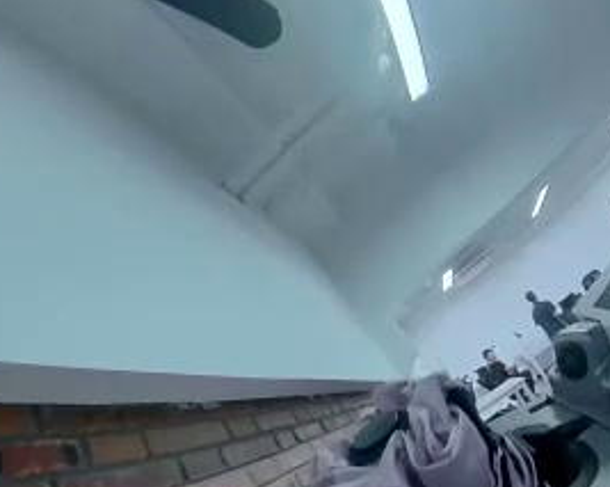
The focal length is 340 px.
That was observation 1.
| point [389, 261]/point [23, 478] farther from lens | point [389, 261] |
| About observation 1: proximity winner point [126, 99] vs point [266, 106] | point [126, 99] |
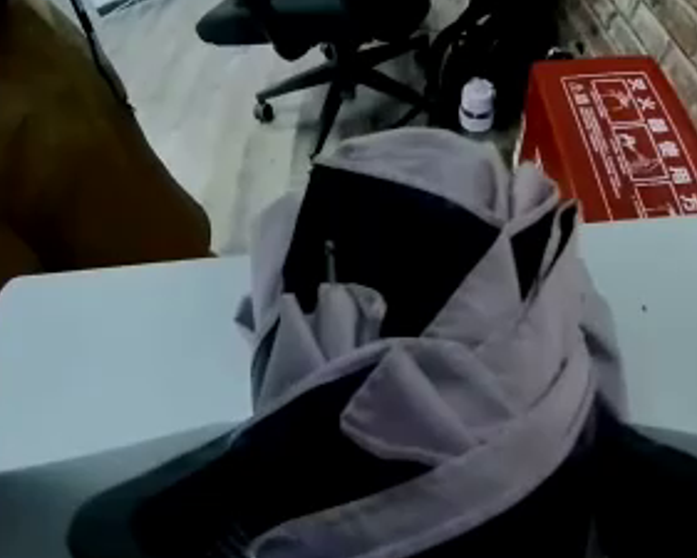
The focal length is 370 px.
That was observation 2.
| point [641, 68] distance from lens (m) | 0.37 |
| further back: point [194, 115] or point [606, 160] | point [194, 115] |
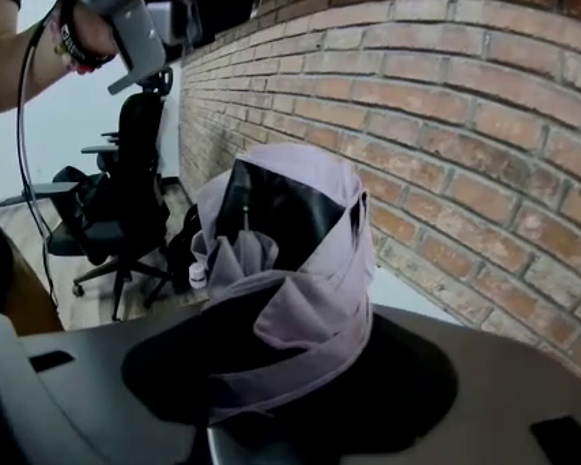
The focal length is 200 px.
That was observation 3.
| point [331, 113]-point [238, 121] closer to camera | point [331, 113] |
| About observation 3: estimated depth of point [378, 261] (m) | 0.45 |
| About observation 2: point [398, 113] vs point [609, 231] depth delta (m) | 1.03 |
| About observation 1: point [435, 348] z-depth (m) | 5.94 |
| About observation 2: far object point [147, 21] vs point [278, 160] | point [147, 21] |
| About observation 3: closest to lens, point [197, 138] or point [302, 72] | point [302, 72] |
